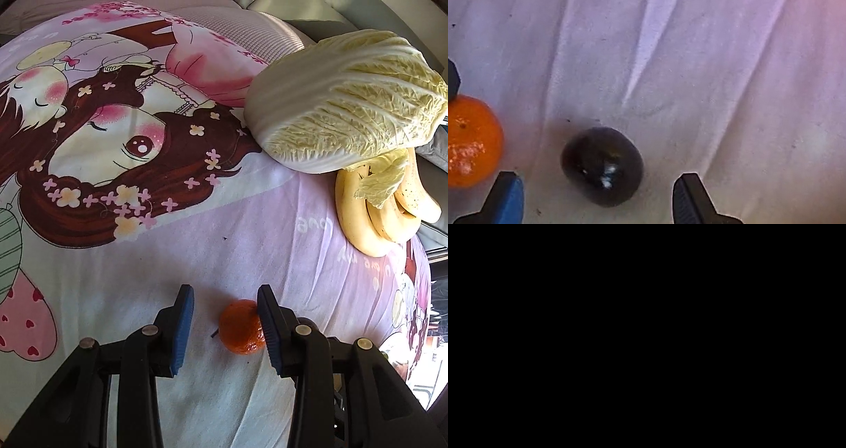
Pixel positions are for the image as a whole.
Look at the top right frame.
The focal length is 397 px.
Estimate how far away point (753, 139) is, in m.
0.14
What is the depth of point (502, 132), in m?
0.15
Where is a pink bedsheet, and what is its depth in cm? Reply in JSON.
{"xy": [651, 23], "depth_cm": 16.1}
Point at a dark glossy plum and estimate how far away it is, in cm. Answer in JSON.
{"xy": [602, 166], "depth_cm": 12.6}
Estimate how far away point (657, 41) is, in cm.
15.8
